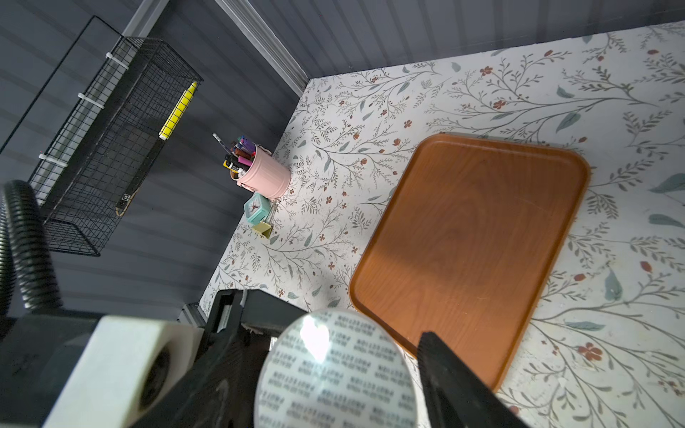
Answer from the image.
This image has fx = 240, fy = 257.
<question>If I'm looking through this camera, how far away is the spot at pixel x=602, y=149, in cm?</question>
<answer>about 28cm</answer>
<question>I'd like to know which is nearer the camera: the spot at pixel x=199, y=245 or the spot at pixel x=334, y=406.</question>
<answer>the spot at pixel x=334, y=406</answer>
<question>For the spot at pixel x=82, y=123 and the spot at pixel x=597, y=368, whose distance to the camera is larger?</question>
<answer>the spot at pixel x=82, y=123</answer>
